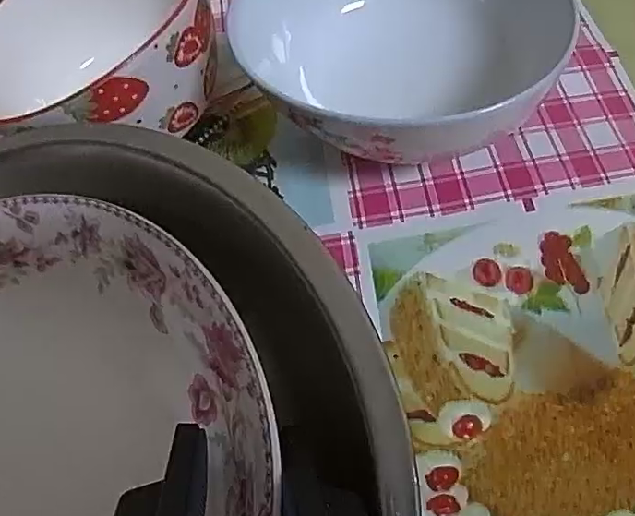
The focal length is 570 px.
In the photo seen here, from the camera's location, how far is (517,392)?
15.7 centimetres

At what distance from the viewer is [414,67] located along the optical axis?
201 millimetres

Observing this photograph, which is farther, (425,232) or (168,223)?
(425,232)

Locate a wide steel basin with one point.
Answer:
(313, 306)

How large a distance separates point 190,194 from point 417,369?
0.083m

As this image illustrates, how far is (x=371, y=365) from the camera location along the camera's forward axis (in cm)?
10.7

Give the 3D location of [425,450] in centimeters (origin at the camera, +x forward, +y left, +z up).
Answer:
(15.5, -3.2, -5.4)

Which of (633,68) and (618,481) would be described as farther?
(633,68)

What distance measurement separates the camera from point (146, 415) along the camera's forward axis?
137mm

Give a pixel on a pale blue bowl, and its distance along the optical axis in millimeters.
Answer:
[405,30], 203 millimeters

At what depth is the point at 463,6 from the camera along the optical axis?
0.198 m

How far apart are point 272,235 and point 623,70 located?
173 millimetres

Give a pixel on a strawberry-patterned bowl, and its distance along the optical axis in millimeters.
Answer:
(82, 39), 240 millimeters

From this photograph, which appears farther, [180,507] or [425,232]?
[425,232]

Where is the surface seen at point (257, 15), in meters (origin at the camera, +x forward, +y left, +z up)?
(0.180, 0.018, 0.083)

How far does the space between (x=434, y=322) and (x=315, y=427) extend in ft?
0.247

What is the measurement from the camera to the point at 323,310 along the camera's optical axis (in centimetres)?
11.4

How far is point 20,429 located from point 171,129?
0.396 ft

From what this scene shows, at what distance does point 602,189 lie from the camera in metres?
0.179

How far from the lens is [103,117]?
0.177 meters
